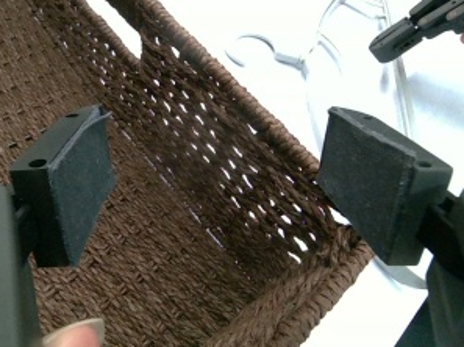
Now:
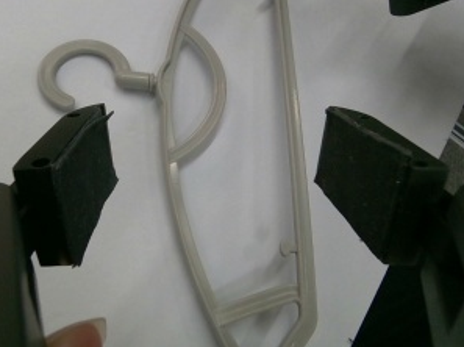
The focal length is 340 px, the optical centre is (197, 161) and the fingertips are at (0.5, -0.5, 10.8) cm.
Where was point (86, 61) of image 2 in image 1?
[257, 41]
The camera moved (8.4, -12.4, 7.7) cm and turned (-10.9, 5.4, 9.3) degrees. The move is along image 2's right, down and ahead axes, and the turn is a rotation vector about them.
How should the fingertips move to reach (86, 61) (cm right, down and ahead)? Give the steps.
Same point in image 1: (257, 41)
Lens distortion: small
Without the rotation = (257, 41) rotated by (10.9, -5.4, -9.3) degrees = (201, -43)
Shift in x = 201 − 86 = 115 px
Pixels from centre = 201 − 197 = 4 px
Depth = (focal length × move right − pixels from centre × move ahead) ÷ shift = (340 × 8.4 − 4 × 7.7) ÷ 115 = (2856 − 30.8) ÷ 115 = 2825.2 ÷ 115 = 24.6 cm
Right of the camera = (x − centre x) × depth ÷ focal length = (86 − 197) × 24.6 ÷ 340 = -8.0 cm
Down from the camera = (y − centre y) × depth ÷ focal length = (61 − 161) × 24.6 ÷ 340 = -7.2 cm
Offset = (right, down, depth) − fingertips = (-8.0, -7.2, 24.6) − (0.5, -0.5, 10.8) = (-8.5, -6.7, 13.8) cm
If I closed now, would that point be between the fingertips? no
